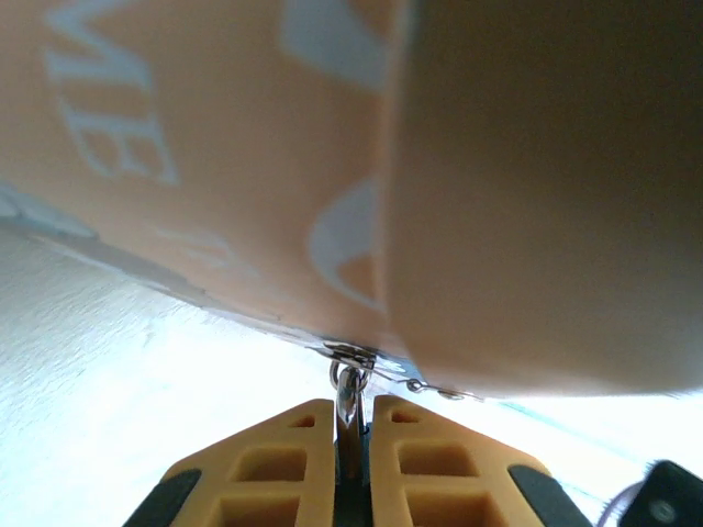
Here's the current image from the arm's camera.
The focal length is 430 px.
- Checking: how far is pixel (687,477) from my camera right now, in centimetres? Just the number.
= 18.3
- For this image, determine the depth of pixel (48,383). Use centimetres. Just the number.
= 9.7
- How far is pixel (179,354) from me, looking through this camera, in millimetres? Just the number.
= 139
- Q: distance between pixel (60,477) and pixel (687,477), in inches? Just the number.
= 9.3
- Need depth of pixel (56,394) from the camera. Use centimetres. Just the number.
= 10.0
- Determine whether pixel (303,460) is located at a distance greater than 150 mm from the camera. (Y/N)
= N.
